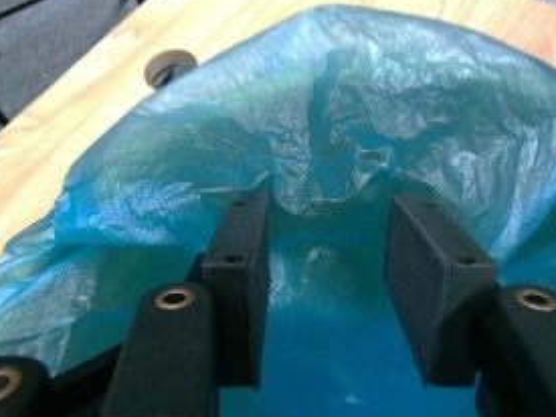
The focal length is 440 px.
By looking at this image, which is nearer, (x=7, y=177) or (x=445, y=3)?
(x=7, y=177)

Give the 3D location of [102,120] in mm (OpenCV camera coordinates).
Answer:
(-153, -77, 388)

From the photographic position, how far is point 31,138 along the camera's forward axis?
386 mm

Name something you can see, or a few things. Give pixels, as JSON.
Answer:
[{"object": "bag", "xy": [346, 124]}]

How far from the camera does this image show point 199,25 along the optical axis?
42.8 centimetres

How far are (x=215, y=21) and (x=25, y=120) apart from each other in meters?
0.197

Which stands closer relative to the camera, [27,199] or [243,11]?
[27,199]

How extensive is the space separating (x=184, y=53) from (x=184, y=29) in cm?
3.1

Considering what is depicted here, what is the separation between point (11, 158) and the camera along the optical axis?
0.378 meters

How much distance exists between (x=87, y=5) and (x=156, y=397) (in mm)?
1577

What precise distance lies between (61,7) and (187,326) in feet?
5.276

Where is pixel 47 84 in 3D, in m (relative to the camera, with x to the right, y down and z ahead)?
(-0.644, -0.348, 1.243)

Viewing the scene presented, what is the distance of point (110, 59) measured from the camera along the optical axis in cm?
41.9

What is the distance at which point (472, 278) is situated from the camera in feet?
0.231

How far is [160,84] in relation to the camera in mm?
401

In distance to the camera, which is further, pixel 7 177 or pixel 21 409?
pixel 7 177

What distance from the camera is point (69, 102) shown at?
0.400 meters

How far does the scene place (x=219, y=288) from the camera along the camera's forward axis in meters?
0.073
